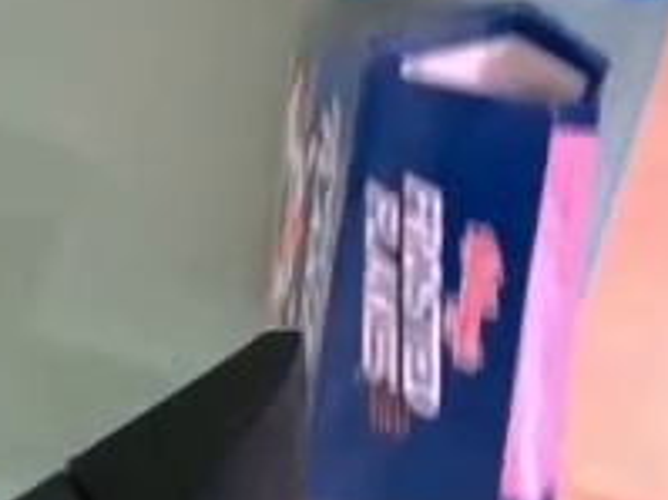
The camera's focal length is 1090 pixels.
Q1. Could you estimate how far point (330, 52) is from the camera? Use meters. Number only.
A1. 0.226

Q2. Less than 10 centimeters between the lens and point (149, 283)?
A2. No.

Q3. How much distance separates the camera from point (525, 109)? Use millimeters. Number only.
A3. 152

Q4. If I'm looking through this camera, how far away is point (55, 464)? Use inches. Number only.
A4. 11.3

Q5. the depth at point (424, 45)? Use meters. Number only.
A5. 0.154

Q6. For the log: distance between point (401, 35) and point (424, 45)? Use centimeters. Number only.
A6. 0.4

